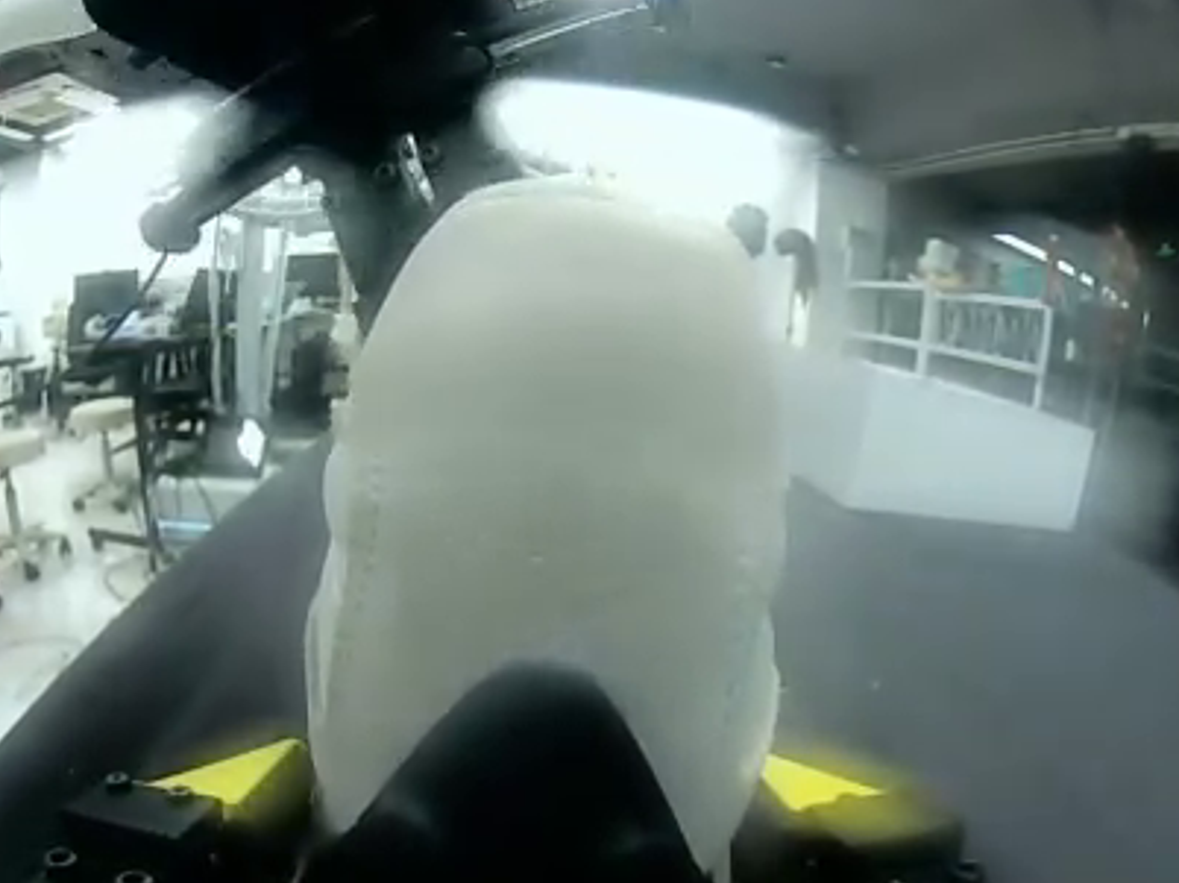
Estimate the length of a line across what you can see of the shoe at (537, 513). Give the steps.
Physical size: about 6.2 cm
Edges: (322, 492), (784, 539)
Apparent size = sqrt((784 - 322)^2 + (539 - 492)^2) = 464 px
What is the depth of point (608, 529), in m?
0.074
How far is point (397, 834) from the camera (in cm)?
6.8
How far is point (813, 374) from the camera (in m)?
0.439
